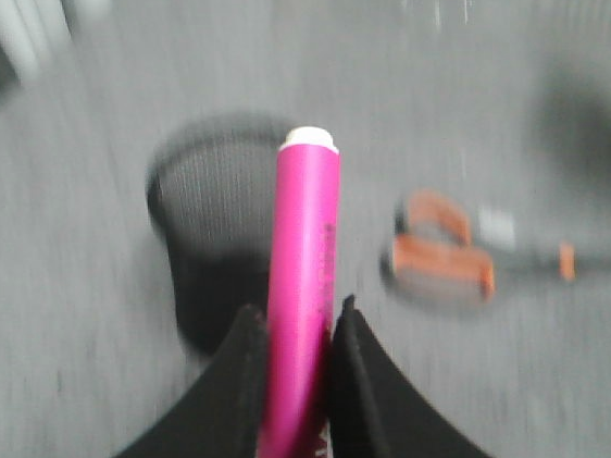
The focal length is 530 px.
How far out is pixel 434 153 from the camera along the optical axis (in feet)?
1.36

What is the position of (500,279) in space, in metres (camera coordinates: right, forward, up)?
(0.122, 0.340, -0.031)

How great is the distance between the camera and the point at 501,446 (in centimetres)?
27.8

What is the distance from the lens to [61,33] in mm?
525

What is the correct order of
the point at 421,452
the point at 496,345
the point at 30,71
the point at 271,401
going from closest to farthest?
the point at 421,452
the point at 271,401
the point at 496,345
the point at 30,71

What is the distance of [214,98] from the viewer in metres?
0.45

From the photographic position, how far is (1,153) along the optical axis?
395mm

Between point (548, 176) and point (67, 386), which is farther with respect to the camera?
point (548, 176)

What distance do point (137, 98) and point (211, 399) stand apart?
1.344 feet

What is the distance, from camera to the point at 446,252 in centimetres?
35.1

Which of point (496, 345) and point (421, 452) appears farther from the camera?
point (496, 345)

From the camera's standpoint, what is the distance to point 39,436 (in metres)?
0.27

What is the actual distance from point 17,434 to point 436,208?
0.920ft

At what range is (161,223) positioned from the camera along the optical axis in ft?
0.79

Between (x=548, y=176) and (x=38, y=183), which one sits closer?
(x=38, y=183)

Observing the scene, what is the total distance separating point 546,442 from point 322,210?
0.23 metres

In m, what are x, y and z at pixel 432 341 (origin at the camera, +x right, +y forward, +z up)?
(0.072, 0.312, -0.063)

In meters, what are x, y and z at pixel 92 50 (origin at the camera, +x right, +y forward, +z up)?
(-0.193, 0.480, 0.162)

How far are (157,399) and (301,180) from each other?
209 mm

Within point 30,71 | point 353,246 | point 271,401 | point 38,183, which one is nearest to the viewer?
point 271,401

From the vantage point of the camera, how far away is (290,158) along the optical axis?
0.12 meters

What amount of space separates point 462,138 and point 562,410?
0.22 metres
